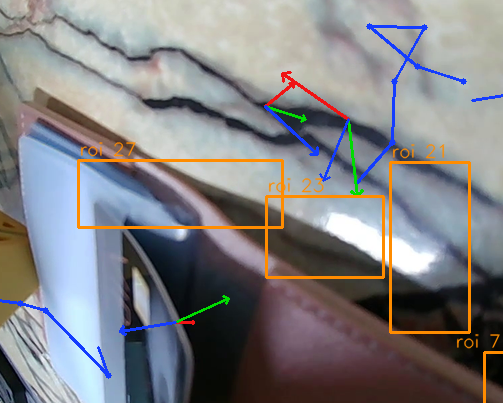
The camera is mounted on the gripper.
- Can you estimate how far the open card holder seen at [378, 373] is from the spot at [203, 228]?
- 4.1 centimeters
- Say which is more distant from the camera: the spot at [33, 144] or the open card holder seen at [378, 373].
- the spot at [33, 144]
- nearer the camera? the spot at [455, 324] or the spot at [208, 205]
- the spot at [455, 324]
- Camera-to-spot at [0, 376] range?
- 25.8 centimeters
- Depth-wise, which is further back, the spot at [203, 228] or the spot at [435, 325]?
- the spot at [203, 228]
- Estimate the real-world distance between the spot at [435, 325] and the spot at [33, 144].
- 11.0 centimeters
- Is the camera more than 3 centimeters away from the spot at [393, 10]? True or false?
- true
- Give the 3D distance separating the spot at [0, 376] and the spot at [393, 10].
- 31.6 centimeters
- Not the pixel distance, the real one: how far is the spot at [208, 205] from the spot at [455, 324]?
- 4.8 centimeters
